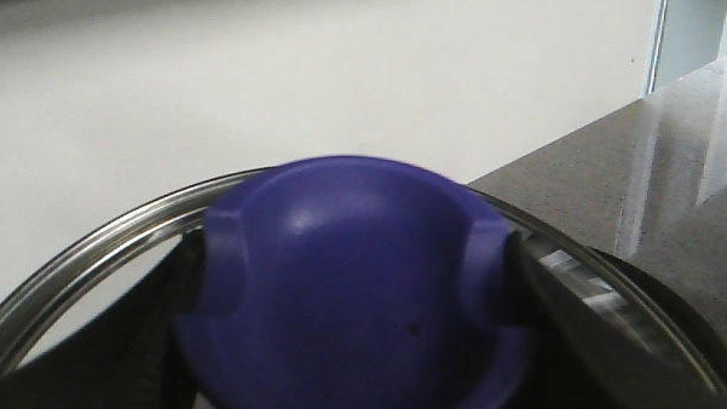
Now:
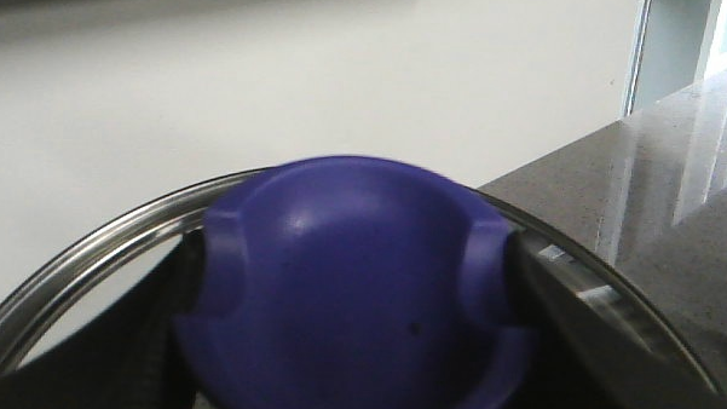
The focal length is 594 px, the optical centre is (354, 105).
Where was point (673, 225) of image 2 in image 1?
[697, 203]
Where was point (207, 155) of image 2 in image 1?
[224, 141]
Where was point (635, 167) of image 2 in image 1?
[658, 145]
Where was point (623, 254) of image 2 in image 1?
[646, 233]
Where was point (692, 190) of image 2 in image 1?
[717, 168]
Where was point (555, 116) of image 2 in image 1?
[575, 96]
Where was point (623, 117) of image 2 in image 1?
[644, 96]
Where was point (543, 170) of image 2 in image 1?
[564, 150]
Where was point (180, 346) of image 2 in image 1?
on the gripper
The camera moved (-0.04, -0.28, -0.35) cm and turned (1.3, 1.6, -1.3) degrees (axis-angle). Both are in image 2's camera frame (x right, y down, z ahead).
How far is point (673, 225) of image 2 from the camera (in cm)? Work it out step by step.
In image 1: (697, 203)
Lens distortion: small
Corrected for the turn = (697, 203) rotated by (-1.3, -1.6, 1.3) degrees = (674, 223)
Shift in y = 223 - 225 = -2 px, too small to triangulate
Depth by eye ≈ 61.0 cm
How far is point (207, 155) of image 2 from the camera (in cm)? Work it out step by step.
In image 1: (224, 141)
Lens distortion: small
Corrected for the turn = (224, 141) rotated by (-1.3, -1.6, 1.3) degrees = (205, 152)
Shift in y = 152 - 155 = -3 px, too small to triangulate
Depth by eye ≈ 44.7 cm
